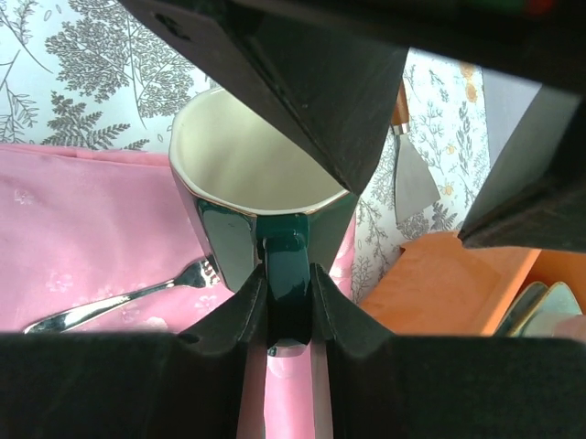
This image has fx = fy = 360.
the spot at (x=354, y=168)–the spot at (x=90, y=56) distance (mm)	266
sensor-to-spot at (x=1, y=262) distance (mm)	231
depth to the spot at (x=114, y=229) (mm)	265
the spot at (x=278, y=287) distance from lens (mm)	117
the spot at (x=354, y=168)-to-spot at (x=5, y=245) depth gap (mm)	132
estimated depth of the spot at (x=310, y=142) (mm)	76
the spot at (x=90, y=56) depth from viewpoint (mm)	270
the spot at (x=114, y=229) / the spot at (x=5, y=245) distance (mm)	66
